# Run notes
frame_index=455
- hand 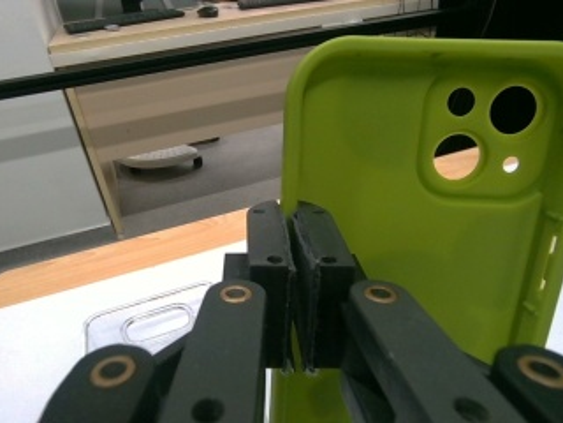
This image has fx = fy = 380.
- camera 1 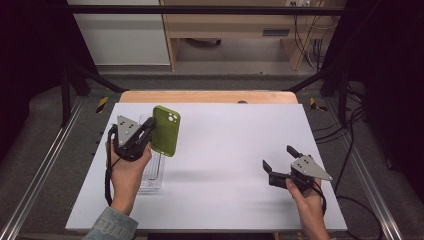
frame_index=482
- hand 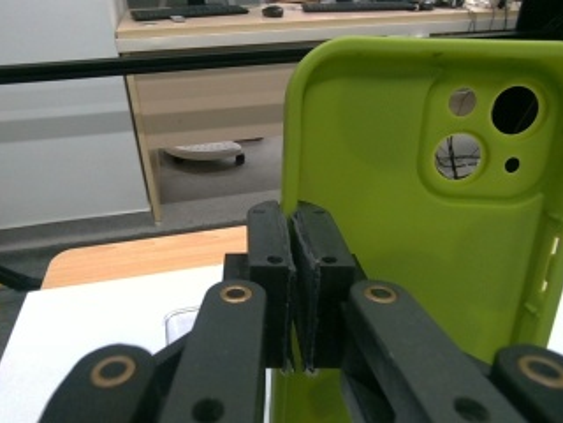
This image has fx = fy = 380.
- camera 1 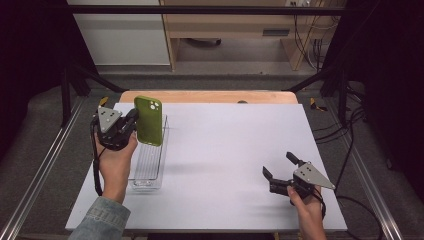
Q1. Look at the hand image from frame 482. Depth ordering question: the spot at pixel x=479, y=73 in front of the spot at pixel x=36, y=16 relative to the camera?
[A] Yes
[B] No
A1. A

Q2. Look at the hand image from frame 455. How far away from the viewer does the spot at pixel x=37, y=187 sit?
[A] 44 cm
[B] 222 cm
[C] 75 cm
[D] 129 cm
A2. D

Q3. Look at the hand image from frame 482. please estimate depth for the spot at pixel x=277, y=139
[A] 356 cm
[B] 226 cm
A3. B

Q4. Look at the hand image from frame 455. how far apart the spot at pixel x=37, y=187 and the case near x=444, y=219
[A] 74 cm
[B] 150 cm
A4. B

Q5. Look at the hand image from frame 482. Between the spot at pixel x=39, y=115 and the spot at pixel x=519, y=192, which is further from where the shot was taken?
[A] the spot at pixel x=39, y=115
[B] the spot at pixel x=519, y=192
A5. A

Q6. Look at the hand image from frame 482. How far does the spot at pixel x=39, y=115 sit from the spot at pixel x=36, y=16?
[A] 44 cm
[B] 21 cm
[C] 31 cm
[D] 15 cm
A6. C

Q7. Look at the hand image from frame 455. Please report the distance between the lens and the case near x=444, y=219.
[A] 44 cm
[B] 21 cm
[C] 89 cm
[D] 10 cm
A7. D

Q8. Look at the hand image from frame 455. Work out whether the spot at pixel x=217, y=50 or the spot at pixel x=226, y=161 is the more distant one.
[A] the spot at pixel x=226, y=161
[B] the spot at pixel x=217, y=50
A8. A

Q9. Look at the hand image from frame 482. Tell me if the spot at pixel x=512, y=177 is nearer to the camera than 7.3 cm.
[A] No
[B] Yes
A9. A

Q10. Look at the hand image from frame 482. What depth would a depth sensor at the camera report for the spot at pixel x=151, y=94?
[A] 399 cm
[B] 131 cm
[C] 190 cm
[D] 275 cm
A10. B

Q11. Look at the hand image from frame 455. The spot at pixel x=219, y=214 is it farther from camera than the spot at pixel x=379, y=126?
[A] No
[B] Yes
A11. B

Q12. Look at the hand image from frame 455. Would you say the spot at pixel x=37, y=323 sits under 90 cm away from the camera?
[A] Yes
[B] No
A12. A

